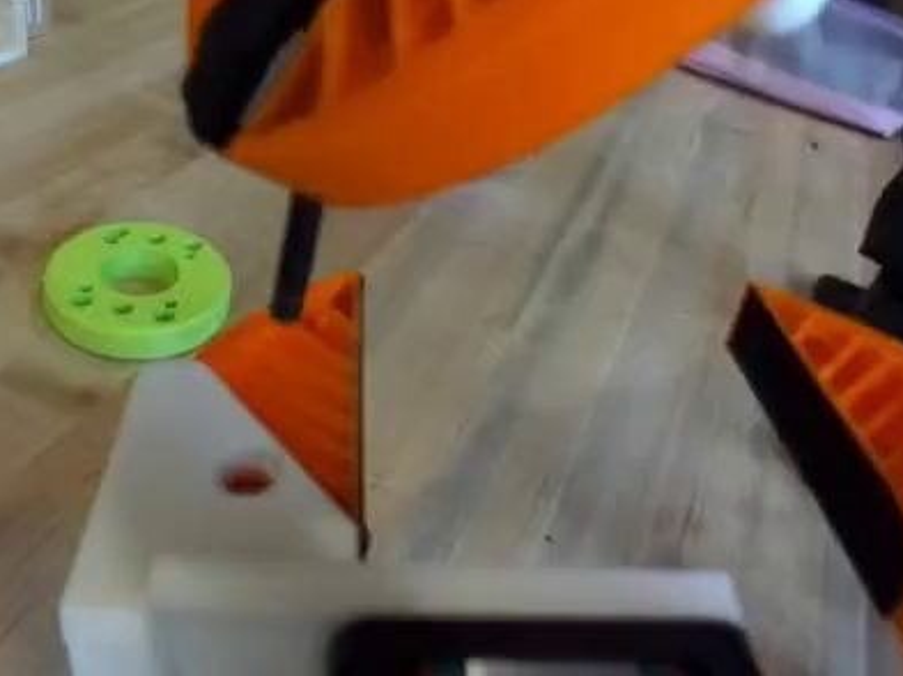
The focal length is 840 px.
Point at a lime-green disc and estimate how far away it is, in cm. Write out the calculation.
Pixel: (136, 277)
Edges: (42, 292), (230, 292)
Apparent size = 230 - 42 = 188 px
Real size ≈ 8.6 cm
Distance from the camera = focal length * real size / apparent size = 840 * 8.6 / 188 = 38.4 cm
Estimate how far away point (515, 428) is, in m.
0.396
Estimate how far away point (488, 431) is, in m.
0.391
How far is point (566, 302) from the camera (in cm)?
48.3
